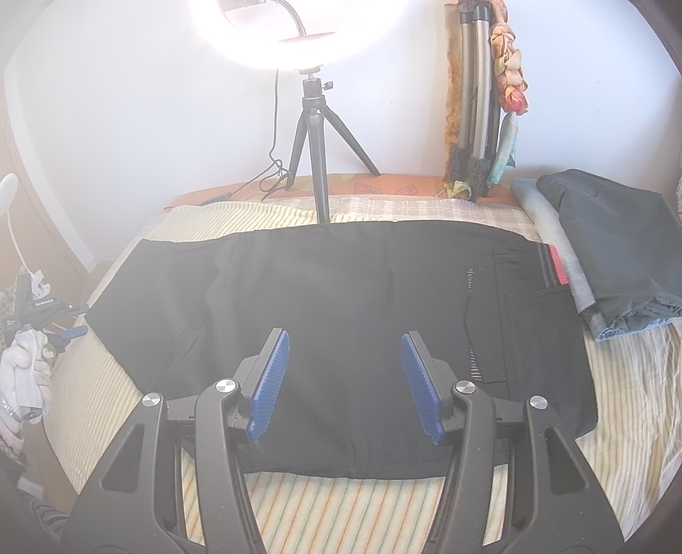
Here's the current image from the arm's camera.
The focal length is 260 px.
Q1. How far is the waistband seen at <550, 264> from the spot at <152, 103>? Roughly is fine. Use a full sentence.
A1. Going straight from the waistband seen at <550, 264> to the spot at <152, 103> covers 72 centimeters.

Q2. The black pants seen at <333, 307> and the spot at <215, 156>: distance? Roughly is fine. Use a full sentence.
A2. Between the black pants seen at <333, 307> and the spot at <215, 156>, the distance is 43 centimeters.

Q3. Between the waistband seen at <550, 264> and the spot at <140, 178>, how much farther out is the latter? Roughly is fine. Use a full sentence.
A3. The camera's distance to the spot at <140, 178> is greater than its distance to the waistband seen at <550, 264> by 34 centimeters.

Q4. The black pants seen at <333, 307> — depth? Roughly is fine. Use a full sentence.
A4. The black pants seen at <333, 307> is at a depth of 23 centimeters.

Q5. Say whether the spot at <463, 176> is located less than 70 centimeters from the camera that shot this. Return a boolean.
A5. true

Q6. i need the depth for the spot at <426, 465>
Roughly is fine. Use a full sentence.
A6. The distance from the camera to the spot at <426, 465> is 14 centimeters.

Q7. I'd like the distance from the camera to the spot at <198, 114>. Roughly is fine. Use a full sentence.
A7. The estimated depth of the spot at <198, 114> from the camera is 39 centimeters.

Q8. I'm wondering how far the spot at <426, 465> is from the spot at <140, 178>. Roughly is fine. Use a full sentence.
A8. A straight line from the spot at <140, 178> to the spot at <426, 465> would be 82 centimeters long.

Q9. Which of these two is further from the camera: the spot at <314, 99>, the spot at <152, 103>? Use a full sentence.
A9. Of the spot at <314, 99> and the spot at <152, 103>, the one sitting further away is the spot at <152, 103>.

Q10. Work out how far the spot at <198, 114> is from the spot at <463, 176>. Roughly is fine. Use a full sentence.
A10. The 3D distance between the spot at <198, 114> and the spot at <463, 176> comes to 48 centimeters.

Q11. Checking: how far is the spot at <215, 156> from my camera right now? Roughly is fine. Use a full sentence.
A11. From the viewpoint of this photo, the spot at <215, 156> is 46 centimeters away.

